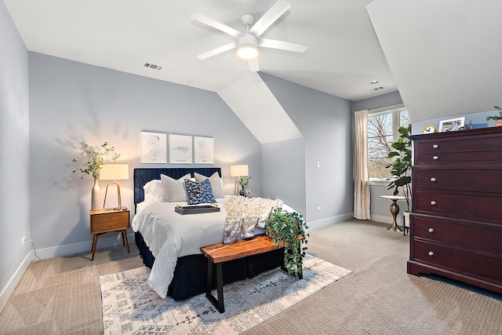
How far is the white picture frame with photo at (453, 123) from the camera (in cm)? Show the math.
Opposite edges: (438, 127), (464, 122)
Physical span ≈ 31.2 cm
Span in the image = √((464 - 438)² + (127 - 122)²) = 26 px
Focal length ≈ 250 px
Distance = focal length × physical span / span in the image = 250 × 31.2 / 26 = 300.0 cm
